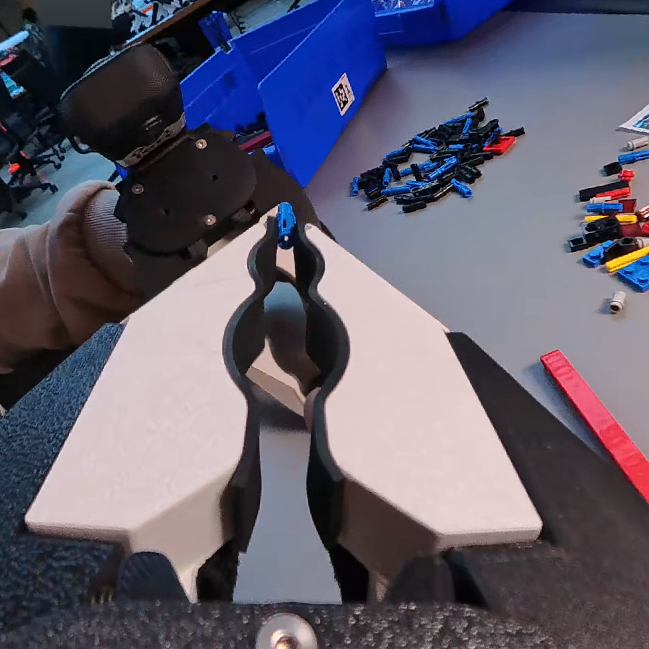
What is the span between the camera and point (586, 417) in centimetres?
20.6

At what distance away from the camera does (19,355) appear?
0.41m

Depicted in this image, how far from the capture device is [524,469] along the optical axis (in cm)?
7.5

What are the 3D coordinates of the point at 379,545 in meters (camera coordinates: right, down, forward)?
(0.007, 0.028, 0.074)

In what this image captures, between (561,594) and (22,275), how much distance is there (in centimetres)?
41.3

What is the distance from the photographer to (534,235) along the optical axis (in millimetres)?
301

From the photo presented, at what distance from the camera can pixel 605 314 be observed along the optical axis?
24.4 cm

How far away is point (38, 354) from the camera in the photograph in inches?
16.62

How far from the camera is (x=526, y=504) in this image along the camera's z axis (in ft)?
0.23

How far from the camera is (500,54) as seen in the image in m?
0.51

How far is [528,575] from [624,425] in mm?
166

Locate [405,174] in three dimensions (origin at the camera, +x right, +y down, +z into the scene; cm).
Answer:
(6.1, -12.2, 41.3)

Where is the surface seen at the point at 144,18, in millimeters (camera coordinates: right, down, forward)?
(-996, -1698, 2713)

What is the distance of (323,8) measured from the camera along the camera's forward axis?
601mm
